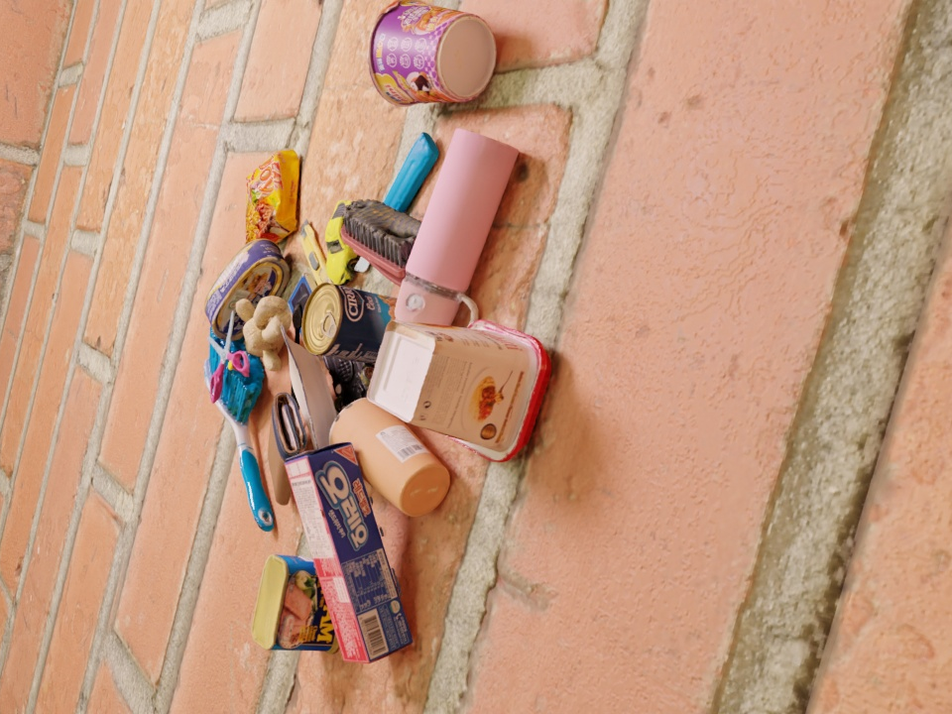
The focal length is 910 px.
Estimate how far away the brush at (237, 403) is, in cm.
122.2
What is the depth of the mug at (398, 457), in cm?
90.5
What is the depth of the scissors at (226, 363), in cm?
120.2
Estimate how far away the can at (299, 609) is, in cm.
98.4
